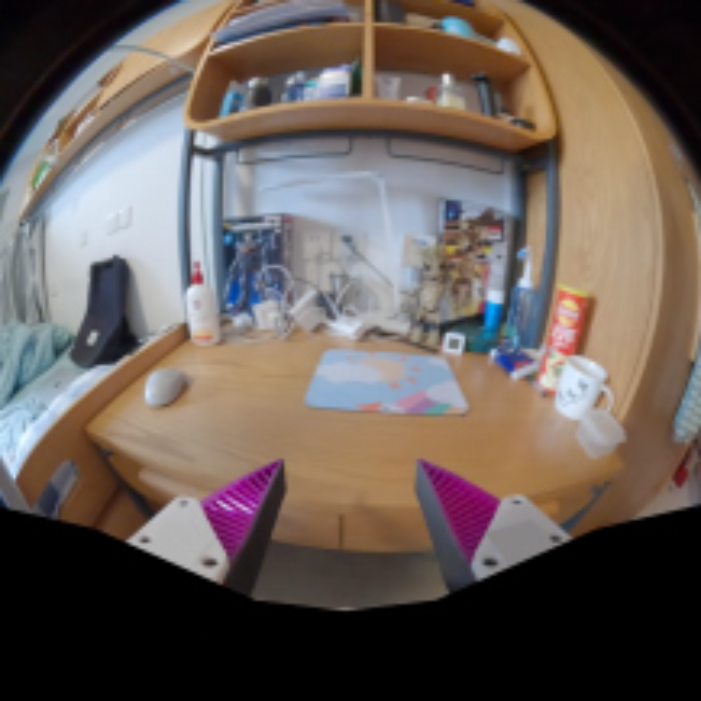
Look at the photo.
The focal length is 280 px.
pixel (311, 411) or pixel (327, 386) farther away	Pixel (327, 386).
excess range of pixel (424, 311) relative to pixel (366, 421)	27 cm.
depth at pixel (140, 314)	91 cm.
pixel (327, 386) to pixel (140, 314) dist	94 cm.
pixel (347, 201) distance from lens	71 cm.
Euclidean pixel (311, 411)–pixel (366, 421)	8 cm.
pixel (408, 521) depth from viewpoint	26 cm.
